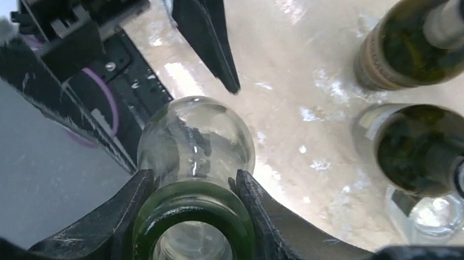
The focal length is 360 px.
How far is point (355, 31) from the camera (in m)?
0.453
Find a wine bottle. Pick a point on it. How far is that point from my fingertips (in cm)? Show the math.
Where the fingertips would meet: pixel (193, 196), depth: about 14.8 cm
Wine bottle: pixel (417, 140), depth: about 25.6 cm
Forward = object depth - fingertip depth = 25.6 - 14.8 = 10.8 cm
Right of the fingertips: about 16.1 cm
Down from the fingertips: about -2.1 cm
Distance = sqrt(forward^2 + right^2 + down^2) = sqrt(10.8^2 + 16.1^2 + (-2.1)^2) = 19.5 cm
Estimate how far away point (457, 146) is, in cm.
20.4
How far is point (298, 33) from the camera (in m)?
0.475
